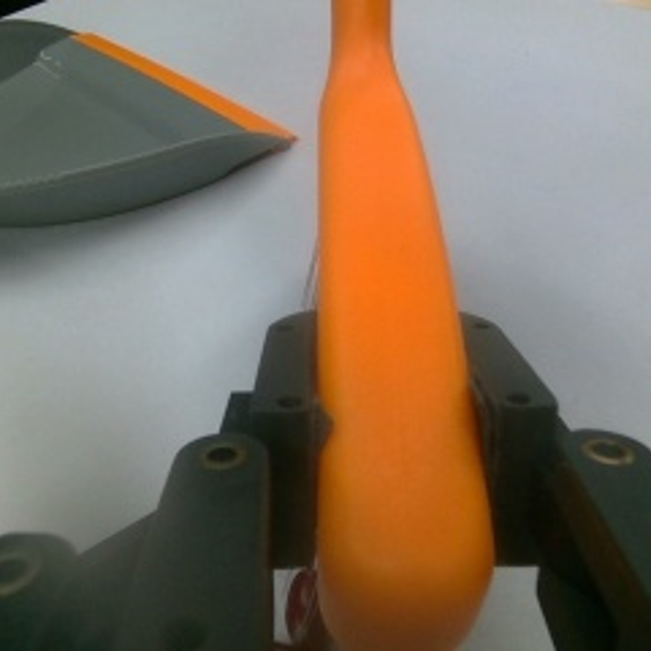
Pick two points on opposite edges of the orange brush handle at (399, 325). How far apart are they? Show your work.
Physical size ≈ 2.2 cm
Opposite edges: (318, 325), (459, 325)
Apparent size = 459 - 318 = 141 px
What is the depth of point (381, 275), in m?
0.10
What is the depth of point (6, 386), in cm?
17.7
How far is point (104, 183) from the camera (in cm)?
21.0
